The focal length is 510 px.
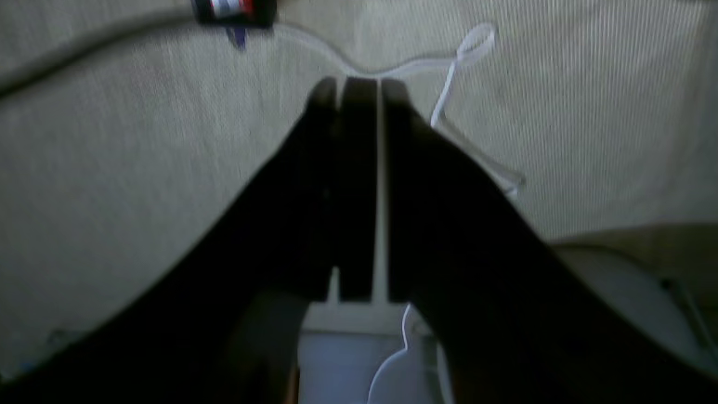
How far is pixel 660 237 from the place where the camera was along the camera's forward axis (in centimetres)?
111.1

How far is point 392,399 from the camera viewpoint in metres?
1.620

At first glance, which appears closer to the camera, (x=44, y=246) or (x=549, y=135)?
(x=549, y=135)

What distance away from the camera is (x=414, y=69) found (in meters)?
0.766

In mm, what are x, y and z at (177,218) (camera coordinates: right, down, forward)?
(-380, 33, 1087)

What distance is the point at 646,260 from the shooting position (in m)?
1.183

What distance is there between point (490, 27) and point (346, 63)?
0.716 feet

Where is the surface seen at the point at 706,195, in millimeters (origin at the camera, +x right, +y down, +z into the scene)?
(694, -14, 999)

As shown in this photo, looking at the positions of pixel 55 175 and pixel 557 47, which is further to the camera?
pixel 55 175

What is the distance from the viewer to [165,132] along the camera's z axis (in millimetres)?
900

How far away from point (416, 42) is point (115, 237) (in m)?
0.805

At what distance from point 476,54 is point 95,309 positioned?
1.195 metres

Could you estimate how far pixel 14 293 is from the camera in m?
1.327

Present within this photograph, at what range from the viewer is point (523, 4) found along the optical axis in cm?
68.5

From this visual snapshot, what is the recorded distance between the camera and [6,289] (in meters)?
1.311

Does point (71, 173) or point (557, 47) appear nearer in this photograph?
point (557, 47)

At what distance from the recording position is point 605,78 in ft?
2.563

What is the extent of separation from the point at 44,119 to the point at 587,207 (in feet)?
3.388

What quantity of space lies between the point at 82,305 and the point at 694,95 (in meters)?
1.457

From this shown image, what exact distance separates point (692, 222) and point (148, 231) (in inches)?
45.93

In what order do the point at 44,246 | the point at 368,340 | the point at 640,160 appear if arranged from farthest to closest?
the point at 368,340, the point at 44,246, the point at 640,160

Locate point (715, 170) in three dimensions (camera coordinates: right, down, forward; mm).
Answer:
(678, -60, 946)

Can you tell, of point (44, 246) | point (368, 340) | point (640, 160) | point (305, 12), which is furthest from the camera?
point (368, 340)
